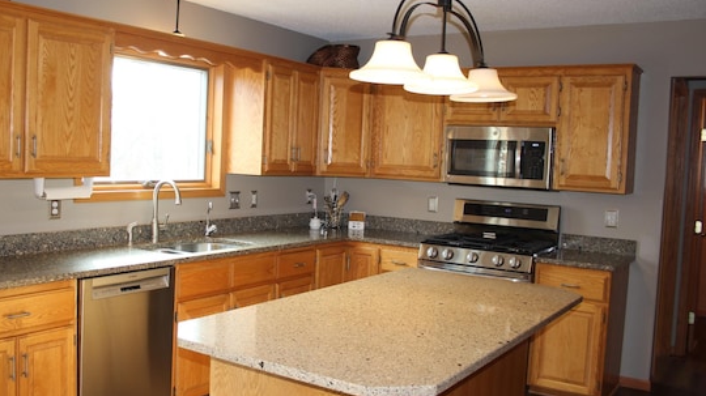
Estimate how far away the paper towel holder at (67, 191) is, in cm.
375.1
